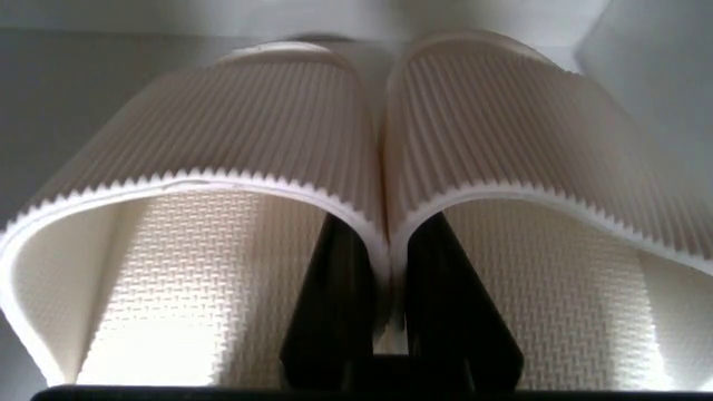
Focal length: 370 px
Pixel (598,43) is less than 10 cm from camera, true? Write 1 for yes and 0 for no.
0
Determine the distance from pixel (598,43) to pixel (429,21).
9.7 cm.
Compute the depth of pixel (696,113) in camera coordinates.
14.5 cm.
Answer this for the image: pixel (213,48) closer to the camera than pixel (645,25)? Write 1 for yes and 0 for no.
0
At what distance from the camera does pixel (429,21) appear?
22.7 cm.
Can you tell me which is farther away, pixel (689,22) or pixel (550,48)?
Pixel (550,48).
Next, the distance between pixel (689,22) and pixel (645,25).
2.5 cm.
